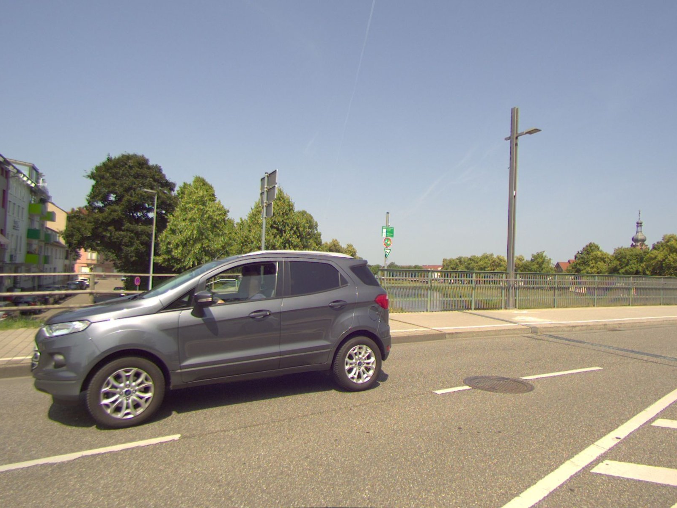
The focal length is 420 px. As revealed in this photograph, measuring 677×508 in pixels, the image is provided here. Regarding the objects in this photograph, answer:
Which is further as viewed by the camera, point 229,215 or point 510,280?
point 229,215

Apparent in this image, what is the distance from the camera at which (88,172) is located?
3784cm

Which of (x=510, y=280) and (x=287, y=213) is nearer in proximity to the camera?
(x=510, y=280)

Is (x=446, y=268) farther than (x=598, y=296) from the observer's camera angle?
No

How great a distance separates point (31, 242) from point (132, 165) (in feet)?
75.2

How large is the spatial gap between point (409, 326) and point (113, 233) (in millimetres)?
36436

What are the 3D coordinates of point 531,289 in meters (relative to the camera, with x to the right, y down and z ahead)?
(7.16, 1.28, 15.49)

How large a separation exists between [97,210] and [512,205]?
1364 inches

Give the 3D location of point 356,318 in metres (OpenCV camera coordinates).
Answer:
(0.22, 0.76, 5.04)

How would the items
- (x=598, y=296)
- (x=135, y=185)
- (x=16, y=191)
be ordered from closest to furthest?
(x=598, y=296) < (x=135, y=185) < (x=16, y=191)

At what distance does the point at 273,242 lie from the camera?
3154cm

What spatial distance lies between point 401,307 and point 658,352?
227 inches

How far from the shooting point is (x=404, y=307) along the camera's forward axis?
535cm

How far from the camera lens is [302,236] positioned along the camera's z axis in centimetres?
3447

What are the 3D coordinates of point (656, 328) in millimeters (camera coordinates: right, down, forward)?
(8658, 1958, 11368)

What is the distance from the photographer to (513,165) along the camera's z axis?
15036 millimetres

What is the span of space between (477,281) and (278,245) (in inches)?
776

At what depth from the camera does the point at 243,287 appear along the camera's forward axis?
176 inches

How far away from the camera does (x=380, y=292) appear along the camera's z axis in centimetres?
529

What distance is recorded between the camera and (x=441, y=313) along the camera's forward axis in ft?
40.0

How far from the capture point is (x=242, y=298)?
438 centimetres

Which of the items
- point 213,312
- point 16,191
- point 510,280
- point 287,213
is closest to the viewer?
point 213,312

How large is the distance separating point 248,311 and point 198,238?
16.7 m
